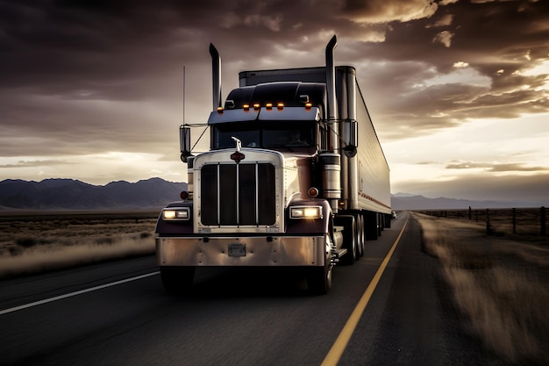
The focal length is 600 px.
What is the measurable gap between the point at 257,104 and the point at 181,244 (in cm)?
376

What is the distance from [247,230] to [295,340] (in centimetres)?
305

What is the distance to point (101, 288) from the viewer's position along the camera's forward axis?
1025cm

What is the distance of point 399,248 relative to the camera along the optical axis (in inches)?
778

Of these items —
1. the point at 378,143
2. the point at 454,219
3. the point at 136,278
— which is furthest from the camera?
the point at 454,219

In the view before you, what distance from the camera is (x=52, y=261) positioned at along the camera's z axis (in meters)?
14.8

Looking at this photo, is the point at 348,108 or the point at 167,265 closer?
the point at 167,265

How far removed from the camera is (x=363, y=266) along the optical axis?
13.9m

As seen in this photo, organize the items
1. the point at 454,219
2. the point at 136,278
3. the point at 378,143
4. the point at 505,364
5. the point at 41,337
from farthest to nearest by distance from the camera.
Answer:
the point at 454,219 > the point at 378,143 > the point at 136,278 > the point at 41,337 > the point at 505,364

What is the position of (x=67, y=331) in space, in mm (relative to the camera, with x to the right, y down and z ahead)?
(-2317, 1655, 6727)

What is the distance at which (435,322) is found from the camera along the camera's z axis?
23.4 ft

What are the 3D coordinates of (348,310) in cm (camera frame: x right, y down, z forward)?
(98, 169, 799)

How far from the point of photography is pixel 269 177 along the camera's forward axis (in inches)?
357

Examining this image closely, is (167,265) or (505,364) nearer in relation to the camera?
(505,364)

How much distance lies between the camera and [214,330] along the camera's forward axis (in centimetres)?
669

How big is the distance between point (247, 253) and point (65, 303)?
2.72m

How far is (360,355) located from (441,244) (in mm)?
16914

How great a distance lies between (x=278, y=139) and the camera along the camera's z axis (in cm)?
1109

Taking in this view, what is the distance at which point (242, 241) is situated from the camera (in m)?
8.89

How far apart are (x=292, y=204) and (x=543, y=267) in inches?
282

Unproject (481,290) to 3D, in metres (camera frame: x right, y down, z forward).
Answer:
(3.31, 1.72, 9.62)

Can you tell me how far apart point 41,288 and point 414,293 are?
20.6 ft

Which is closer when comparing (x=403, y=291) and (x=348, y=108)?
(x=403, y=291)
